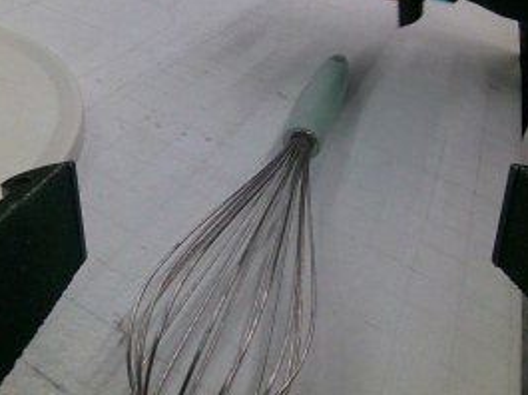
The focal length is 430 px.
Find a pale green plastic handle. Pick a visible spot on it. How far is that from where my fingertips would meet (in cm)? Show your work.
Where the fingertips would meet: pixel (284, 180), depth ≈ 11.2 cm
Pale green plastic handle: pixel (319, 102), depth ≈ 25.5 cm
Ahead = object depth − fingertip depth = 25.5 − 11.2 = 14.3 cm
Right of the fingertips ≈ 3.4 cm
Down from the fingertips ≈ -3.7 cm
Straight-line distance = √(ahead² + right² + down²) = √(14.3² + 3.4² + (-3.7)²) = 15.2 cm
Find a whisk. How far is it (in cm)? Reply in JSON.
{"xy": [222, 314], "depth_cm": 16.9}
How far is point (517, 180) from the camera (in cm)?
8.4
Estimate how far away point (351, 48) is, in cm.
37.8
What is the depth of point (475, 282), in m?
0.20
